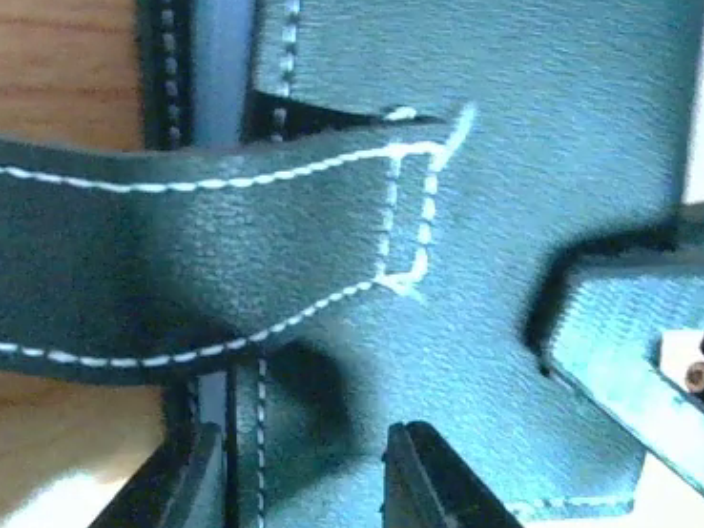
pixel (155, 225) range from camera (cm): 7
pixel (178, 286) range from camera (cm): 7
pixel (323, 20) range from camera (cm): 8
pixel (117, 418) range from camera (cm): 10
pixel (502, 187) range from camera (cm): 10
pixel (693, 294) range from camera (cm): 11
